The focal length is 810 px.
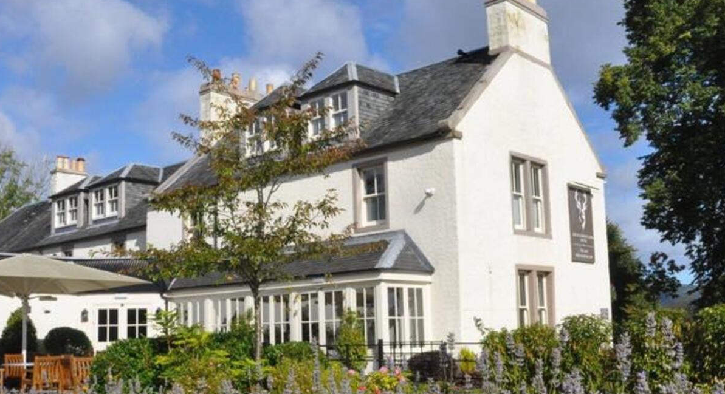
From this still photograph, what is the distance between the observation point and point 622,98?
2153 cm

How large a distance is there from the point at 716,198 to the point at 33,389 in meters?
18.0

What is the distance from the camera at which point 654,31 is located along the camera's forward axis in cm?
2156

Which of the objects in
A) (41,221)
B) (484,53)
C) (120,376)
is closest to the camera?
(120,376)

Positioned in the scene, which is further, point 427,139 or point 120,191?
point 120,191

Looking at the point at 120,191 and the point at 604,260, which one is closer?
the point at 604,260

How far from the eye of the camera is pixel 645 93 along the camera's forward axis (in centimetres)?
2150

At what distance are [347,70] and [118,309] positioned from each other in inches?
425

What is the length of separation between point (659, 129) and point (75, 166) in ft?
88.5

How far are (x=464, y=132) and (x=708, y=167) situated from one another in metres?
6.84

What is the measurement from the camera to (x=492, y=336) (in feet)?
37.0

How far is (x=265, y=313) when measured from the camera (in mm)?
21758

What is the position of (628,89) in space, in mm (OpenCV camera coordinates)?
(7009, -2829, 21423)

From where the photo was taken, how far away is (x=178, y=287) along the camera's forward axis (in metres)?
24.9

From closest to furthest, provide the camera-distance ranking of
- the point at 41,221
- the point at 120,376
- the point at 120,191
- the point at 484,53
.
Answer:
the point at 120,376, the point at 484,53, the point at 120,191, the point at 41,221

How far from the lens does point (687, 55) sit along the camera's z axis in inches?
845

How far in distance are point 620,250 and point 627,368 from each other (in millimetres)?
27045

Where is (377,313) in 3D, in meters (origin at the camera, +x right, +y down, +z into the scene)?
(0.35, 2.67, 18.42)

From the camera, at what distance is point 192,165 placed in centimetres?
2748

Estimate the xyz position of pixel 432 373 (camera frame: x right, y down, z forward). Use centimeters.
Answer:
(134, 334, 1526)

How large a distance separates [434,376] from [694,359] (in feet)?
17.7

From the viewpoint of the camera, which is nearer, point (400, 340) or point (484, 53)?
point (400, 340)

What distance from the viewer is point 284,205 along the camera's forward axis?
14511 millimetres
